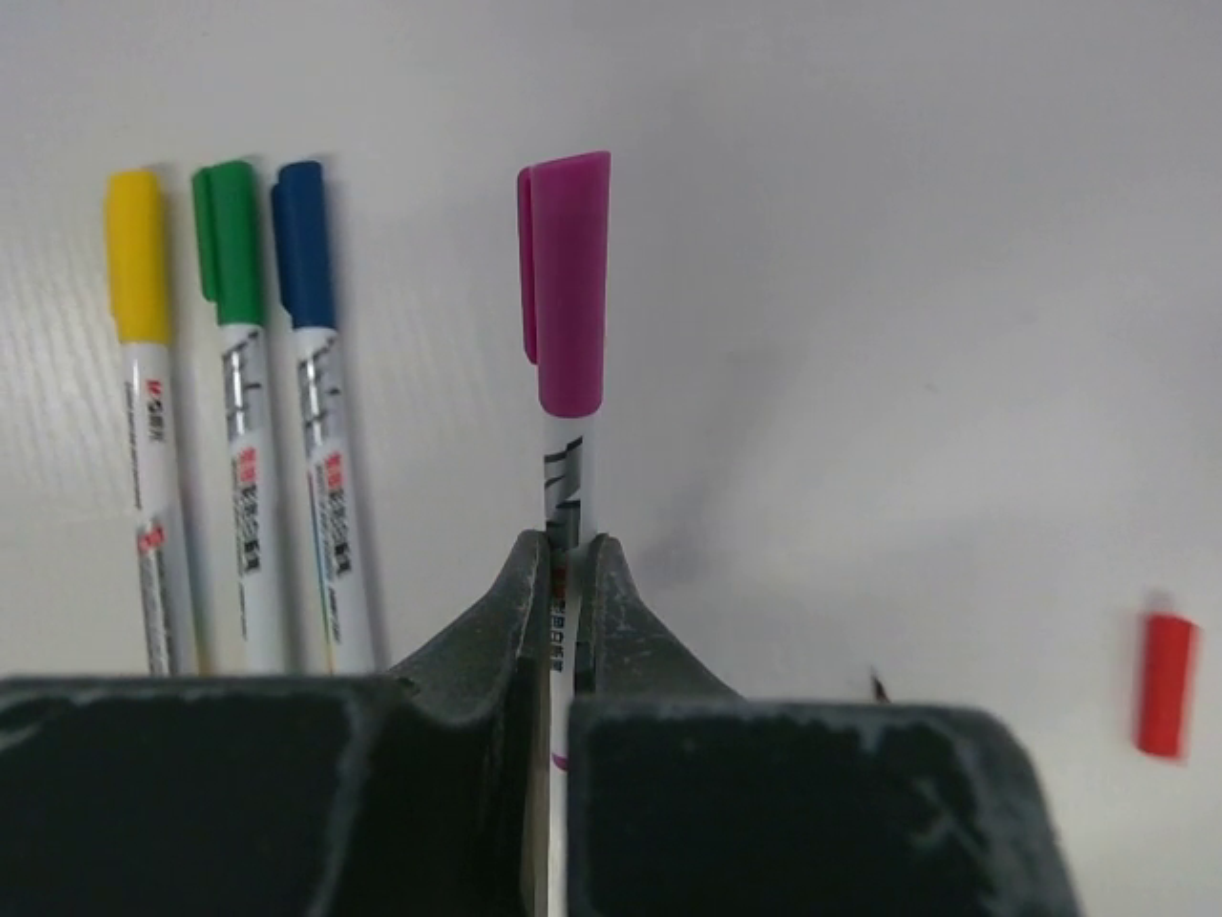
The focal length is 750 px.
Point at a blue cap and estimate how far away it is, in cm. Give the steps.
Position in the image: (298, 201)
Endpoints: (294, 163), (309, 327)
Apparent span = √((309 - 294)² + (327 - 163)²) = 165 px
True span ≈ 4.1 cm
Distance = focal length · true span / apparent span = 750 · 4.1 / 165 = 18.6 cm
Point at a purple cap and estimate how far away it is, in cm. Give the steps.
Position in the image: (566, 191)
Endpoints: (563, 159), (563, 415)
Apparent span = 415 - 159 = 256 px
True span ≈ 3.9 cm
Distance = focal length · true span / apparent span = 750 · 3.9 / 256 = 11.4 cm
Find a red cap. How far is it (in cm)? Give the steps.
Position in the image: (1169, 635)
Endpoints: (1155, 756), (1173, 614)
Apparent span = √((1173 - 1155)² + (756 - 614)²) = 143 px
True span ≈ 4.1 cm
Distance = focal length · true span / apparent span = 750 · 4.1 / 143 = 21.5 cm
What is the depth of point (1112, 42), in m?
0.223
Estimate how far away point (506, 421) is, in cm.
19.9
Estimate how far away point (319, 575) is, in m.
0.187
